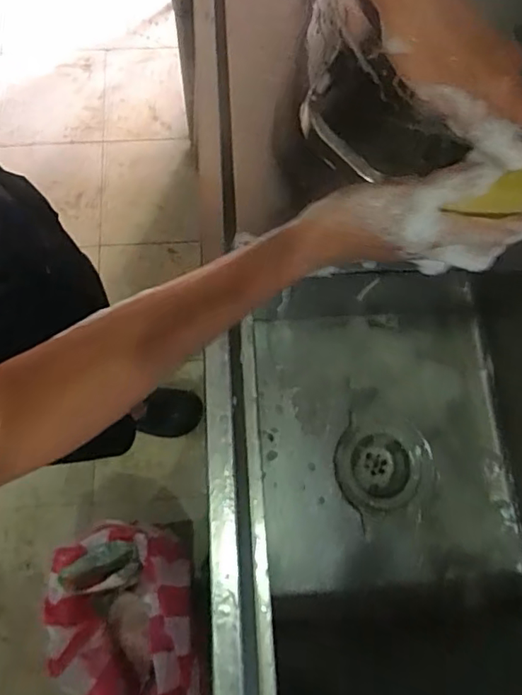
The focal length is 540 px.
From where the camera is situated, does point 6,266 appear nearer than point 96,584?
Yes

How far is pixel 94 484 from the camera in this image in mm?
1246

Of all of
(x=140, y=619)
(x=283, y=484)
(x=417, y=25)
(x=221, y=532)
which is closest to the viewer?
(x=417, y=25)

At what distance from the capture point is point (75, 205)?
1.359 metres

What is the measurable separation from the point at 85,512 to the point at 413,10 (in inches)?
48.17

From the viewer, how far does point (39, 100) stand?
138.2 centimetres

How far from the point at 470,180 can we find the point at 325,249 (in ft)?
0.298

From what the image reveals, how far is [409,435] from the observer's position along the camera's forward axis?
79.7cm

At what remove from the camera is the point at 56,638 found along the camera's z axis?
2.949ft

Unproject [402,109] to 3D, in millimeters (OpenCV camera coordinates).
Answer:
(90, -155, 318)

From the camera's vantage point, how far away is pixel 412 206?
0.299 metres

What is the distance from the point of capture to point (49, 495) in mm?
1258

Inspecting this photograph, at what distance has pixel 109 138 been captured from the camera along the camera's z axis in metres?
1.343

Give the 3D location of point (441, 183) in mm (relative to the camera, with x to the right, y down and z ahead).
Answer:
(103, -98, 294)

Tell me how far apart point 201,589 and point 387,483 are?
636 millimetres

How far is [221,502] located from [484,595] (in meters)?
0.450

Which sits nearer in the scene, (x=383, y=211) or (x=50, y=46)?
(x=383, y=211)

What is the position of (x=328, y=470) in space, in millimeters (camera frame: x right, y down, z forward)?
(91, 150, 788)

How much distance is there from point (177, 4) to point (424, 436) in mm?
810

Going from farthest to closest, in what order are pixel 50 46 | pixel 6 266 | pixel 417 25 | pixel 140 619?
pixel 50 46 > pixel 140 619 > pixel 6 266 > pixel 417 25

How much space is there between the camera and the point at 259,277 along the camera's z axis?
0.319 m

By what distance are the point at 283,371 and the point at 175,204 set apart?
747mm

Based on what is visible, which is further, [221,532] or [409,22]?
[221,532]
